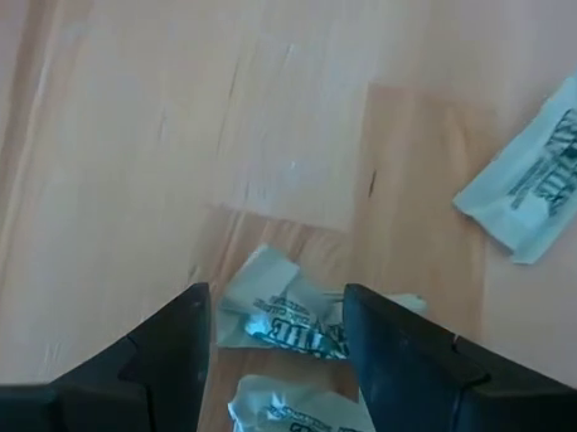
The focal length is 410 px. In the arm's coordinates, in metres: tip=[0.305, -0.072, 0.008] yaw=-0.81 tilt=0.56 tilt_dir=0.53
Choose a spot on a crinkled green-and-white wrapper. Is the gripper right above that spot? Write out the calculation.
Crinkled green-and-white wrapper: pixel (279, 312)
Going straight down, the gripper lands at: (279, 301)
Error right in the image ≈ -0.001 m
Error up in the image ≈ -0.003 m
Image right, in the arm's axes = (cos(yaw), sin(yaw)) = (cos(-0.81), sin(-0.81)) = (0.689, -0.724)
Image up, in the arm's axes = (-sin(yaw), cos(yaw)) = (0.724, 0.689)
Move = error right · image right + error up · image up = -0.001 · (0.689, -0.724) + (-0.003) · (0.724, 0.689) = (-0.003, -0.001) m
New position = tip + move = (0.305, -0.072) + (-0.003, -0.001) = (0.302, -0.073) m
Distance to move = √((-0.003)² + (-0.001)²) = 0.003 m
Lined up (within 0.02 m)? 0.003 < 0.02, so yes
